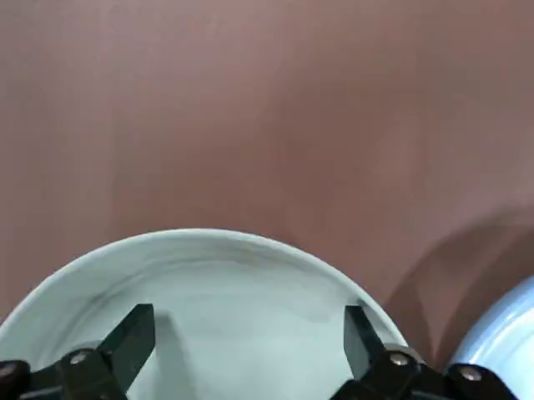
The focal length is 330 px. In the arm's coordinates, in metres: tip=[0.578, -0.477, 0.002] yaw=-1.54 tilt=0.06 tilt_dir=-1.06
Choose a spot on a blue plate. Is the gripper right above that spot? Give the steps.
Blue plate: pixel (499, 343)
Where the gripper would land: (251, 309)
Gap right in the picture ≈ 0.115 m
Gap up in the picture ≈ -0.014 m
Picture right, in the arm's axes = (cos(yaw), sin(yaw)) = (cos(-1.54), sin(-1.54)) = (0.031, -1.000)
Picture up, in the arm's axes = (-sin(yaw), cos(yaw)) = (1.000, 0.031)
Move = gap right · picture right + gap up · picture up = 0.115 · (0.031, -1.000) + (-0.014) · (1.000, 0.031) = (-0.010, -0.115) m
New position = tip + move = (0.578, -0.477) + (-0.010, -0.115) = (0.568, -0.592) m
Length of the move = √((-0.010)² + (-0.115)²) = 0.115 m
Lined up (within 0.02 m)? 0.115 ≥ 0.02, so no
